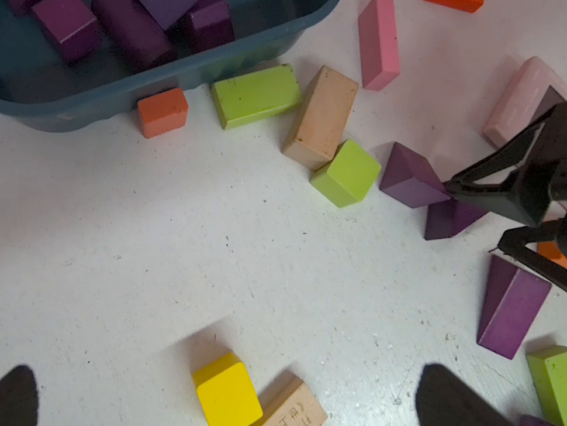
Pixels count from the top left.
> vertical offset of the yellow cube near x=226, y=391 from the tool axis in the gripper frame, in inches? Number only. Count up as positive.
-4.3
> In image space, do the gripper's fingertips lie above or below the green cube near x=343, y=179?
below
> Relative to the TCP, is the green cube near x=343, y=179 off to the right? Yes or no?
yes
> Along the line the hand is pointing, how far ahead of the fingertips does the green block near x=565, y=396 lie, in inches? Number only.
4.2
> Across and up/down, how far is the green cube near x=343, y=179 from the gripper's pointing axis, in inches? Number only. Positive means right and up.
[3.0, -1.3]
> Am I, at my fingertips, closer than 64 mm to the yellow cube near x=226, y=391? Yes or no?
no
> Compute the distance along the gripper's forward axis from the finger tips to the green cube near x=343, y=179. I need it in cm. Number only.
16.1
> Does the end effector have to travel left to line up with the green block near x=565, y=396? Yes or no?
no
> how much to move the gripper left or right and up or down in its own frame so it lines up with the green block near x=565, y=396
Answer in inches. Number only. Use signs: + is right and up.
[9.0, -6.3]
